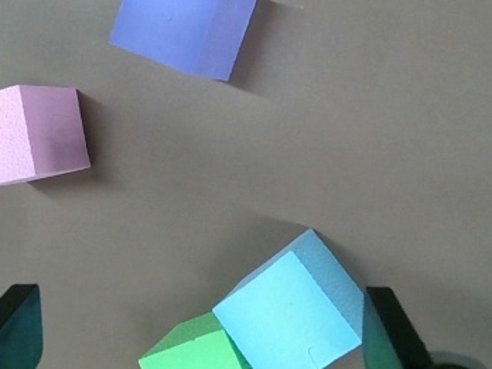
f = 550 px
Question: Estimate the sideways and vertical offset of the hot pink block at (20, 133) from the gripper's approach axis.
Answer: left 12.7 centimetres; up 3.1 centimetres

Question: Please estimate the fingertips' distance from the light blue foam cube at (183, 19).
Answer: ~19.0 centimetres

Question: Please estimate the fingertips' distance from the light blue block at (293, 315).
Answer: ~14.4 centimetres

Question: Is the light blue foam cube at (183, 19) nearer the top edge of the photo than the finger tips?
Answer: yes

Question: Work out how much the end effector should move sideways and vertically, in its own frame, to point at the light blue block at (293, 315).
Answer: right 4.1 centimetres; down 5.9 centimetres

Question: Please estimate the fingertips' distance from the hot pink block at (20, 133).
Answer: ~22.8 centimetres

